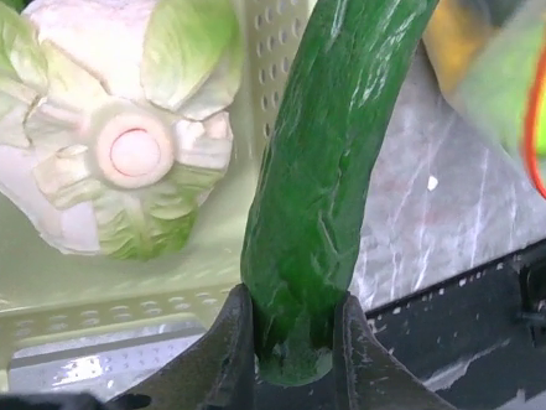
[request] How far does the long green cucumber at pixel 334,128 lie from the point of view of this shot? Roughly is fine. Tell me briefly.
[reply] Depth: 4 inches.
[request] how far away is the point at 403,57 from the camera in this shot
Roughly is fine. Tell me briefly.
[reply] Maybe 4 inches.
[request] what depth is the point at 76,82 at
Roughly is fine. Tell me briefly.
[reply] Close to 9 inches.
[request] Work out which of the point at 191,297 and the point at 471,150 is closer to the camera. Answer in a sentence.
[reply] The point at 191,297 sits closer.
